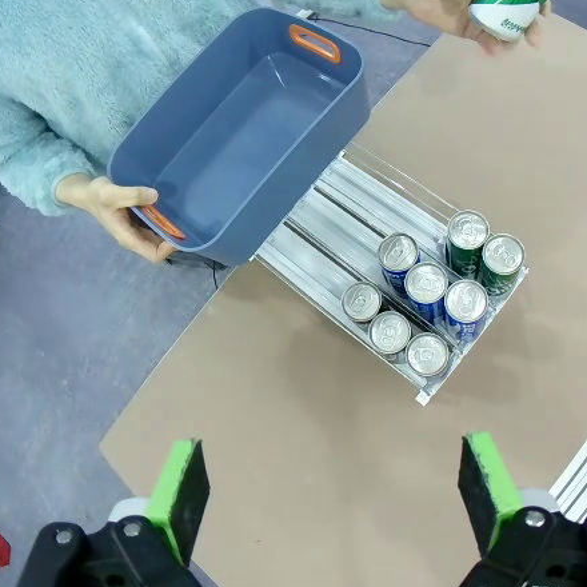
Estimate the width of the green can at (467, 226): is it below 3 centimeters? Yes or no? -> no
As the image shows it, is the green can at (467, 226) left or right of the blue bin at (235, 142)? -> right
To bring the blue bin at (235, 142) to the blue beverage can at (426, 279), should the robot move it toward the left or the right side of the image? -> right
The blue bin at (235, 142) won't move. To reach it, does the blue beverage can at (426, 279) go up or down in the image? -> up
